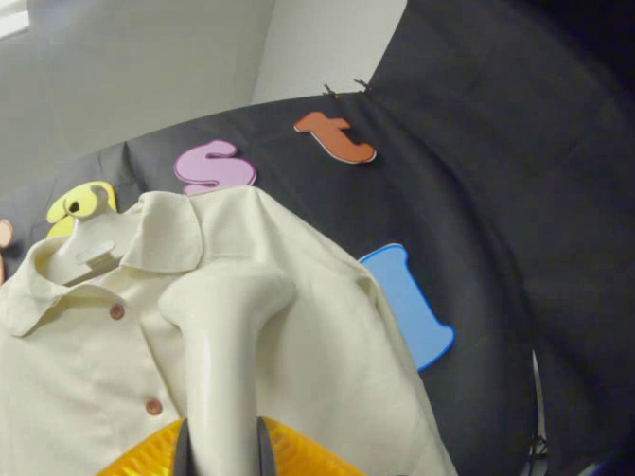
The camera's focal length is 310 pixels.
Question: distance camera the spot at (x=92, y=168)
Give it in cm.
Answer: 70.2 centimeters

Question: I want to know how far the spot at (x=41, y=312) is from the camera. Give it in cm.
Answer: 18.6 centimeters

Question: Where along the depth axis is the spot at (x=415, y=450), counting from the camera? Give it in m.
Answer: 0.184 meters

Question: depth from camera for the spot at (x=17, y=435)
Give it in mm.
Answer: 111 millimeters

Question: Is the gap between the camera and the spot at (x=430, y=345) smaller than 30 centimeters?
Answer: no

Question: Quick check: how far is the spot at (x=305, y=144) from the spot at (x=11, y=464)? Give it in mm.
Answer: 995 millimeters

